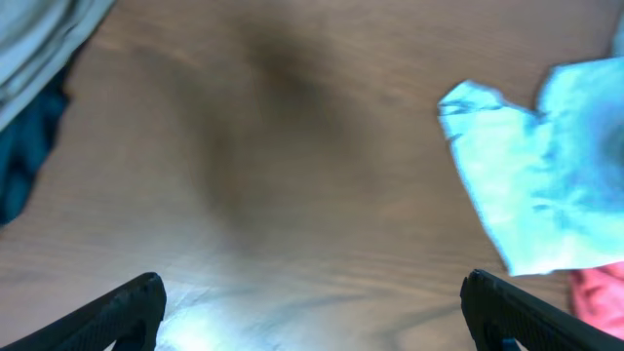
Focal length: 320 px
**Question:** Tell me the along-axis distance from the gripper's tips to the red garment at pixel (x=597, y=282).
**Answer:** 17.3 centimetres

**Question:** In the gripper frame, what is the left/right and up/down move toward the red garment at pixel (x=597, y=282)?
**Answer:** Right by 29.2 centimetres, down by 16.9 centimetres

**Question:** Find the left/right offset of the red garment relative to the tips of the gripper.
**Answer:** Right by 29.2 centimetres

